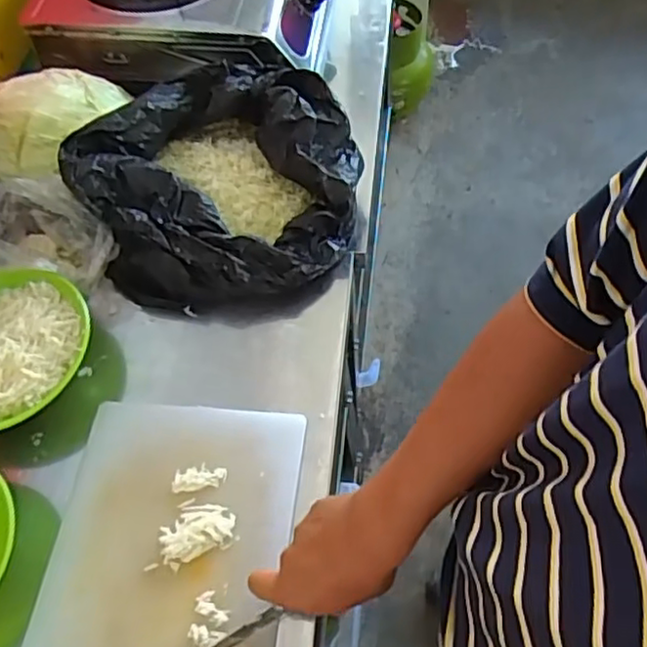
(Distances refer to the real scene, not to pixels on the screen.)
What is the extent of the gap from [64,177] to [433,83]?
4.821ft

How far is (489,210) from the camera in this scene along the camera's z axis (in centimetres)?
167.4

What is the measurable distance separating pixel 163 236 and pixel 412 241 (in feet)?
3.46

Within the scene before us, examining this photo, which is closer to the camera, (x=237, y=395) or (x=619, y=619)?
(x=619, y=619)

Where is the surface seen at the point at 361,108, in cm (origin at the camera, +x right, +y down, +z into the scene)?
(5.3, -29.7, 86.7)

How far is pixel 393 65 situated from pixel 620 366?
1.56m

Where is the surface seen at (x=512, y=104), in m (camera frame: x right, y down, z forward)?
(0.579, -0.673, 1.874)

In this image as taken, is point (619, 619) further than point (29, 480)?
No

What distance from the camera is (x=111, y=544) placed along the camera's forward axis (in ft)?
2.03

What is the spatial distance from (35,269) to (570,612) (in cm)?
58.7

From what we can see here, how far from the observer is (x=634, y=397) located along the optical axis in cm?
26.8

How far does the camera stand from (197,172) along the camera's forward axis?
0.74 meters

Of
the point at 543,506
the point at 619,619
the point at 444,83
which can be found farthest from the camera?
the point at 444,83

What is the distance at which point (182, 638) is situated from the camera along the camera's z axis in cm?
57.8

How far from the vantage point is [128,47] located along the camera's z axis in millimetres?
817

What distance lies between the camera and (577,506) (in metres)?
0.31

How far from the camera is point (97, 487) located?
64.4cm

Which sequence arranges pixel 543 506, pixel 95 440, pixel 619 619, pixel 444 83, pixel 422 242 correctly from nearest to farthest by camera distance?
pixel 619 619 < pixel 543 506 < pixel 95 440 < pixel 422 242 < pixel 444 83

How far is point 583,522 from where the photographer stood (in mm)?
304

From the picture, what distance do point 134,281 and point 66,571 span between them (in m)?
0.28

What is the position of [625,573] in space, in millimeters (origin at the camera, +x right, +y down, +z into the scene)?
(128, 105, 273)

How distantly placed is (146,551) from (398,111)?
4.812 ft

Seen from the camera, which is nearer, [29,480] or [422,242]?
[29,480]
